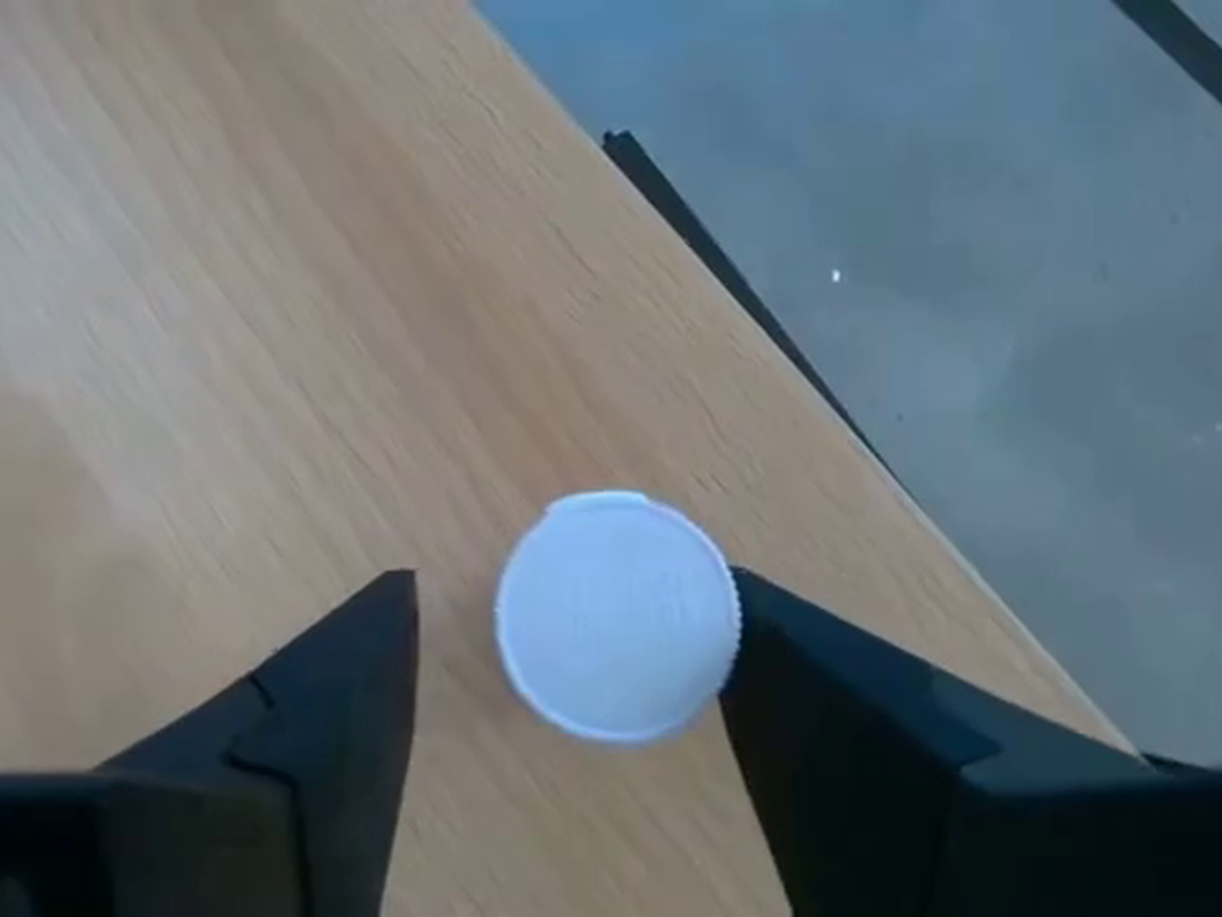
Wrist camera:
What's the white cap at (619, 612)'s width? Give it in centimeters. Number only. 2.5
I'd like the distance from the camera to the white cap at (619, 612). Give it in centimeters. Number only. 8.7
